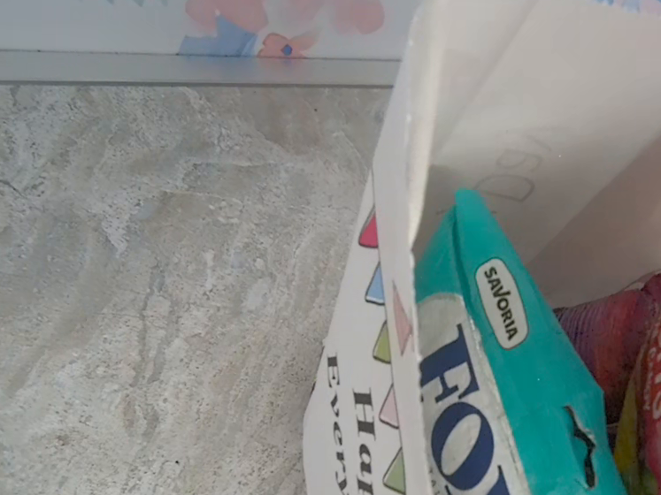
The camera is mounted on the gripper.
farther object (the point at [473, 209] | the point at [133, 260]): The point at [133, 260].
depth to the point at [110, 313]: 372 mm.
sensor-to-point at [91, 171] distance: 412 mm.
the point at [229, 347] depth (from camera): 369 mm.
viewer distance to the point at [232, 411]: 352 mm.
